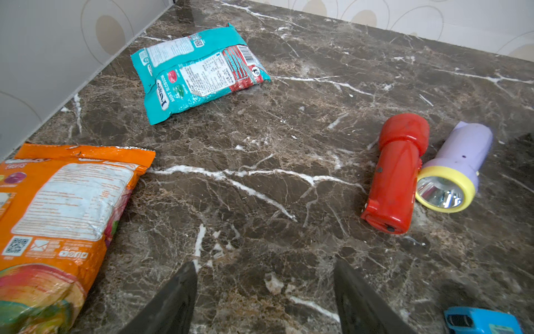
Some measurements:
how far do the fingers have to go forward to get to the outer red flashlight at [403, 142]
12.3 centimetres
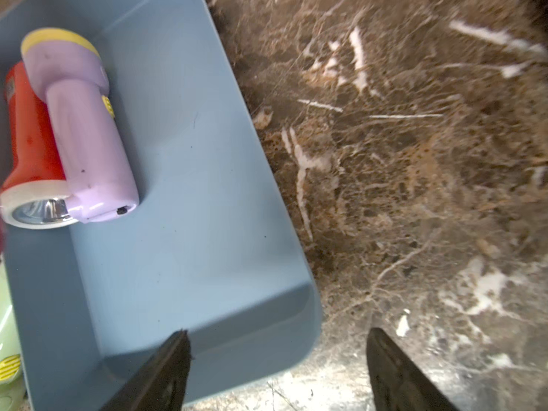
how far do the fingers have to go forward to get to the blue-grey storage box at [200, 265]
7.3 centimetres
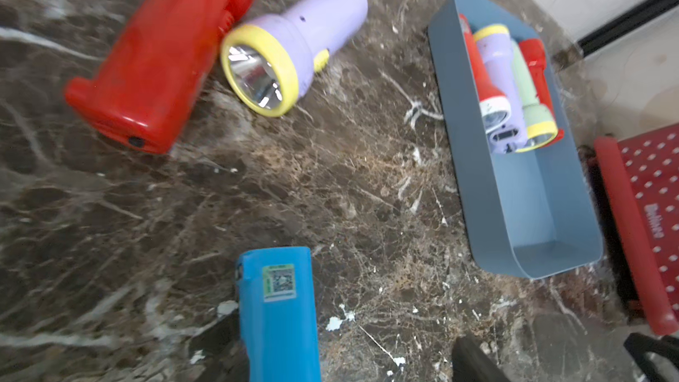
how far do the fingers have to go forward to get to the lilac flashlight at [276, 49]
9.6 centimetres
